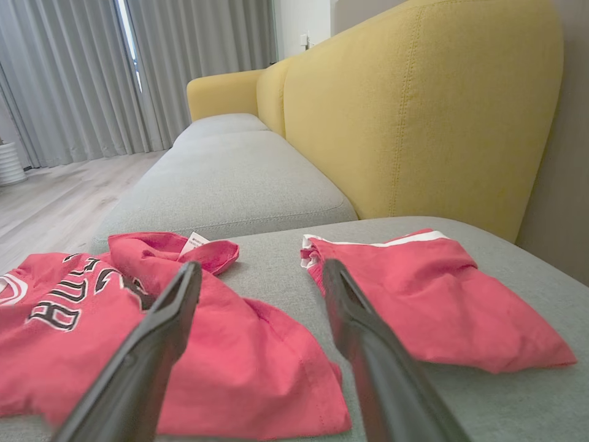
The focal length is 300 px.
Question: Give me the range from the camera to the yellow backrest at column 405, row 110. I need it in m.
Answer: 0.533

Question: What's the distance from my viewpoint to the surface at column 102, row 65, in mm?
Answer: 2986

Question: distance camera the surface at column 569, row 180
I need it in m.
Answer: 0.582

